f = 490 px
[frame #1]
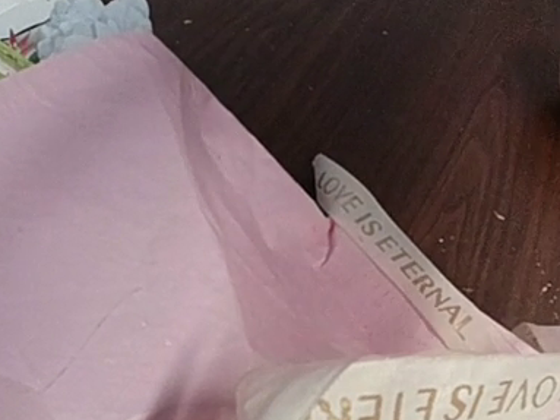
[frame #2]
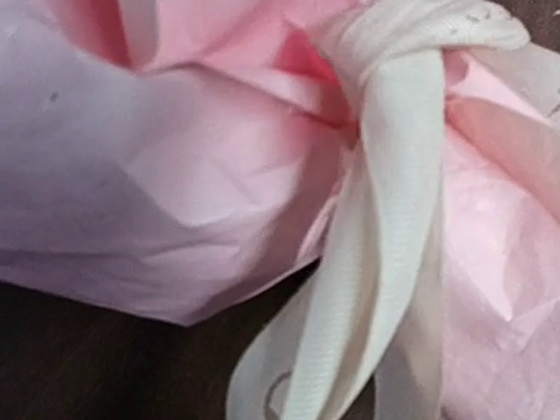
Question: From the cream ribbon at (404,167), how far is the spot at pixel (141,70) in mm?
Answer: ~43 millimeters

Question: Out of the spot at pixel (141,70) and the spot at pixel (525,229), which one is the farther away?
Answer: the spot at pixel (525,229)

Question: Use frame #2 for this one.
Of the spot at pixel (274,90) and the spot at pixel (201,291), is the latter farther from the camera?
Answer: yes

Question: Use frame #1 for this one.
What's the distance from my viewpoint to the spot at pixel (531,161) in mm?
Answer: ~329 millimeters

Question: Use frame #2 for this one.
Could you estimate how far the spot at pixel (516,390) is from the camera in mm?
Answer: ~84 millimeters

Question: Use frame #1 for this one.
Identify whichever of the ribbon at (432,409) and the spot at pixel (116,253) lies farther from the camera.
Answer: the spot at pixel (116,253)

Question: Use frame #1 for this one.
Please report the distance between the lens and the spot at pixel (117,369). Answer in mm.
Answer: ~134 millimeters

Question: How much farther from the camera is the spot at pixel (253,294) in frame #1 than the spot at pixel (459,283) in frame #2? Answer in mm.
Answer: 89 millimeters

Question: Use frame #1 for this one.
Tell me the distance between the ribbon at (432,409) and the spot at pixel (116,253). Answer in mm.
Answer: ~110 millimeters

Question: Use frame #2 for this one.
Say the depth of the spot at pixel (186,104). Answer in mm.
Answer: ~73 millimeters

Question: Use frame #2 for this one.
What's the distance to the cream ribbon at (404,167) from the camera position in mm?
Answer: ~77 millimeters

